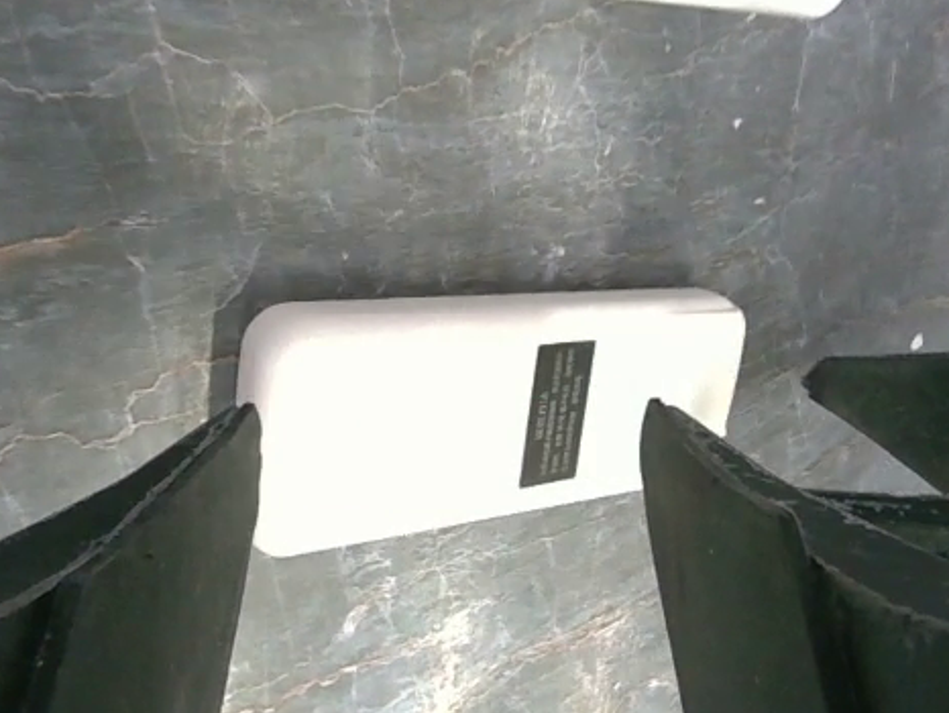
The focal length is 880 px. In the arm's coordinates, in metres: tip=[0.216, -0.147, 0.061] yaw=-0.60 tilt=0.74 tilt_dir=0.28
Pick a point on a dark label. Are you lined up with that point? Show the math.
Dark label: pixel (567, 359)
Where the gripper would land, going straight down: (364, 363)
Gap right in the image ≈ 0.053 m
Gap up in the image ≈ -0.010 m
Image right, in the arm's axes = (cos(yaw), sin(yaw)) = (cos(-0.60), sin(-0.60)) = (0.825, -0.565)
Image up, in the arm's axes = (-sin(yaw), cos(yaw)) = (0.565, 0.825)
Move = gap right × image right + gap up × image up = 0.053 × (0.825, -0.565) + (-0.010) × (0.565, 0.825) = (0.038, -0.038) m
Goal = tip + move = (0.216, -0.147) + (0.038, -0.038) = (0.254, -0.185) m
Length of the move = √(0.038² + (-0.038)²) = 0.054 m
Lined up (within 0.02 m)? 0.054 ≥ 0.02, so no
